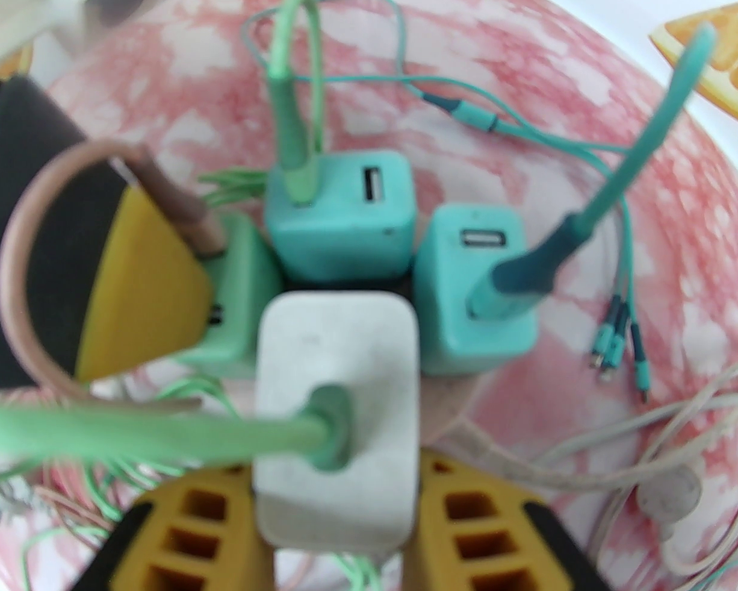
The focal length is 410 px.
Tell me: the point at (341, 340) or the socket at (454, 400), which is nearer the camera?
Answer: point at (341, 340)
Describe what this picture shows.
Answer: A gripper with yellow and black fingers is around a white charger-like block, among teal and green chargers and tangled cables on a red and white marbled surface.
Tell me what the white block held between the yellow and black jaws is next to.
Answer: The white block is next to teal and green charger blocks with cables plugged into them.
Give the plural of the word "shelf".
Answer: The plural of "shelf" is "shelves".
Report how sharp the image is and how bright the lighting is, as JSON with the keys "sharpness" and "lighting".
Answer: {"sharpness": "somewhat blurry", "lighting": "bright"}
